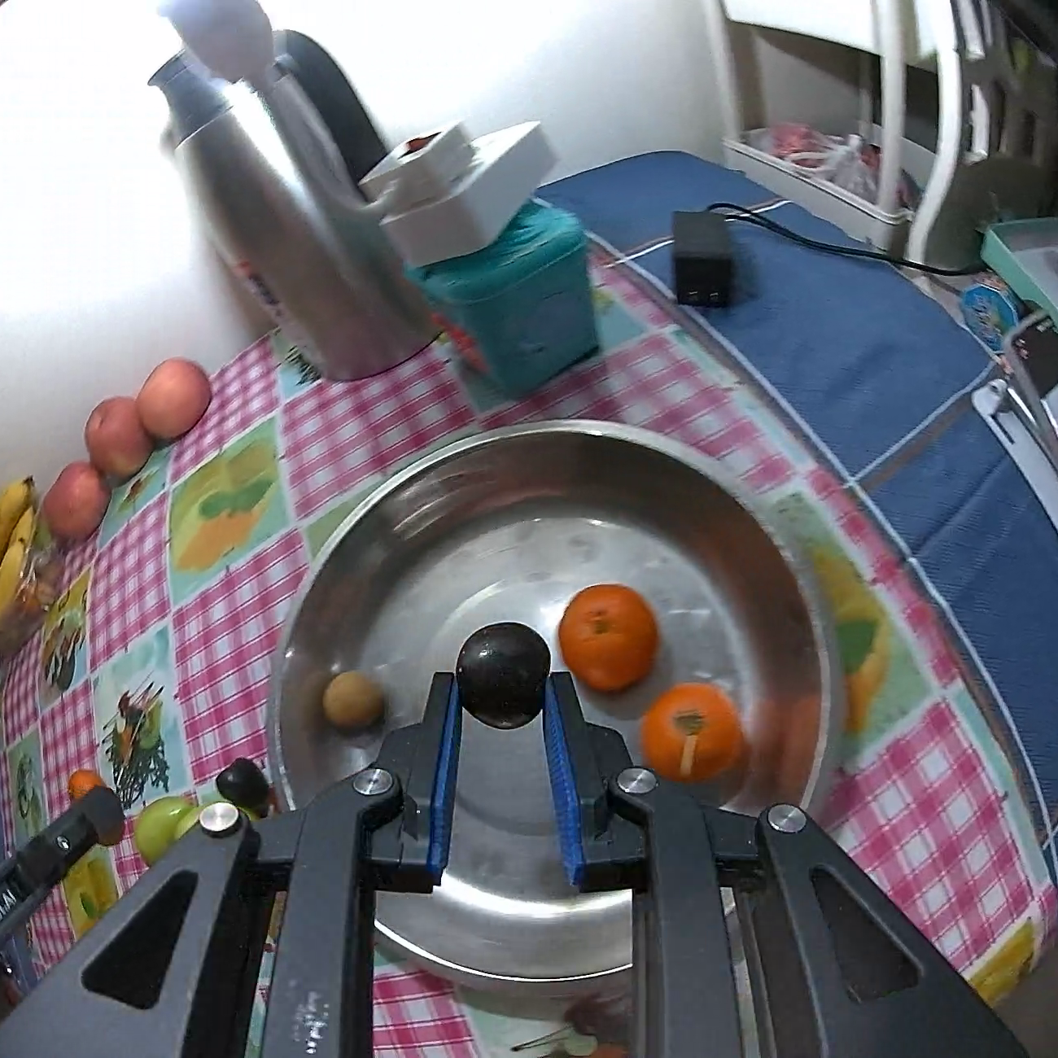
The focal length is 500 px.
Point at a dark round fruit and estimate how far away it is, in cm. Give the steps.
Location: (503, 675)
Edges: (502, 622), (502, 729)
Apparent size = 729 - 622 = 107 px
Physical size ≈ 2.6 cm
Depth = focal length × physical size / apparent size = 500 × 2.6 / 107 = 12.1 cm
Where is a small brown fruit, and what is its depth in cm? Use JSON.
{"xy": [352, 698], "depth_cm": 20.3}
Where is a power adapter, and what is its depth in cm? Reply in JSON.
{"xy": [701, 255], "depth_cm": 22.9}
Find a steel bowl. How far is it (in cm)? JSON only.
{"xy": [417, 497], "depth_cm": 23.0}
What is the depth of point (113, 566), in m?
0.336
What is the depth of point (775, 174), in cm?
32.0
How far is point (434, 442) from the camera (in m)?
0.274
